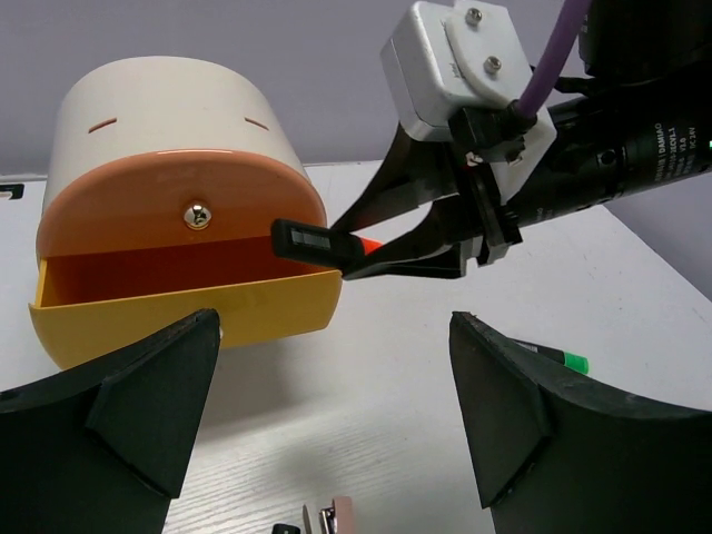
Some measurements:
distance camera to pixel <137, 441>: 9 centimeters
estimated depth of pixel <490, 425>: 11 centimeters
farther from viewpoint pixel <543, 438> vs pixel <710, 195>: Pixel <710, 195>
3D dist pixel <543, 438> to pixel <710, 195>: 90 centimeters
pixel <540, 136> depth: 17 centimeters
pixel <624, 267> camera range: 73 centimeters
